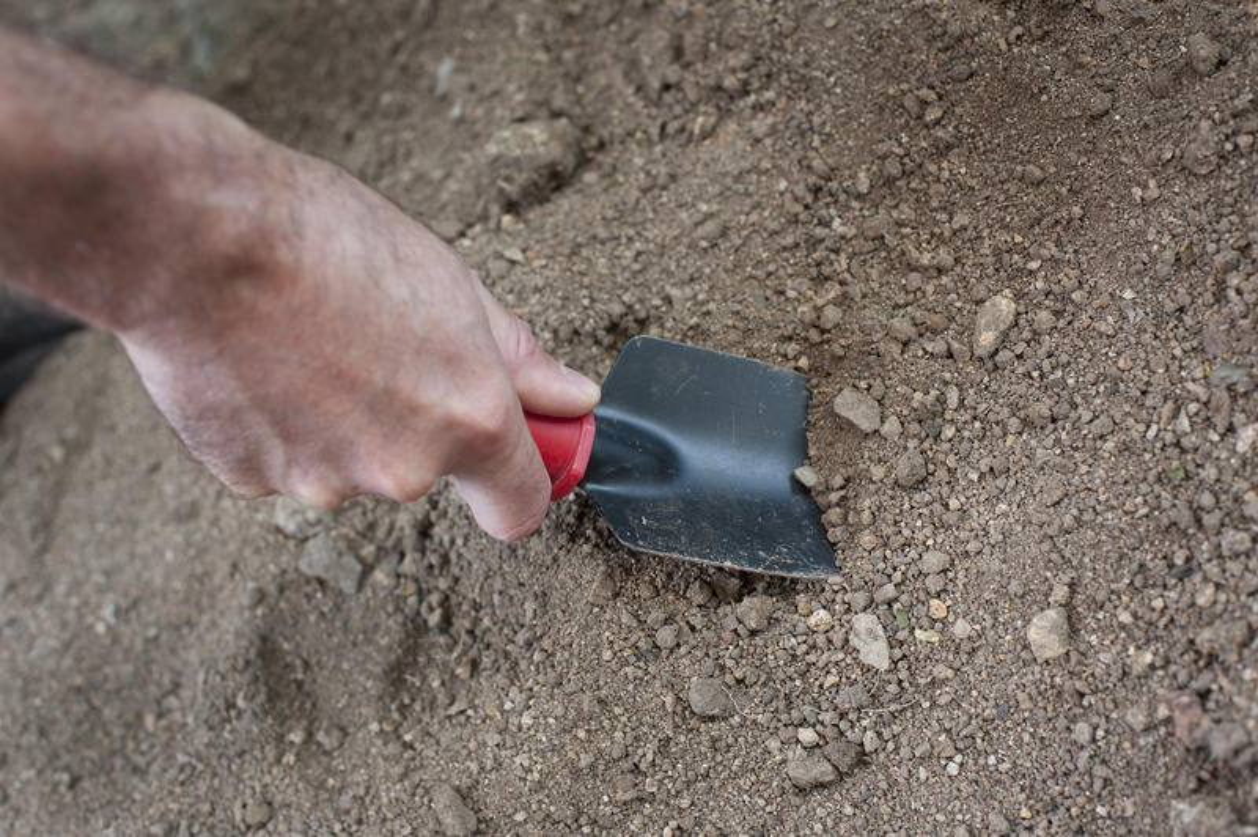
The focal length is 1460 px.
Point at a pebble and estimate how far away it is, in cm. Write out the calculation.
Pixel: (533, 159)
Opposite edges: (494, 180), (579, 132)
Apparent span = √((579 − 494)² + (180 − 132)²) = 98 px
Actual span ≈ 3.3 cm
Distance from the camera = focal length × actual span ÷ apparent span = 1460 × 3.3 ÷ 98 = 49.2 cm
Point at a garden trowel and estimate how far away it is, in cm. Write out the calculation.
Pixel: (694, 460)
Opposite edges: (527, 416), (832, 548)
Apparent span = √((832 − 527)² + (548 − 416)²) = 332 px
Actual span ≈ 9.7 cm
Distance from the camera = focal length × actual span ÷ apparent span = 1460 × 9.7 ÷ 332 = 42.7 cm
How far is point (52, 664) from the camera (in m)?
0.49
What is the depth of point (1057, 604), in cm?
37.3
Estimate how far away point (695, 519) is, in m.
0.42
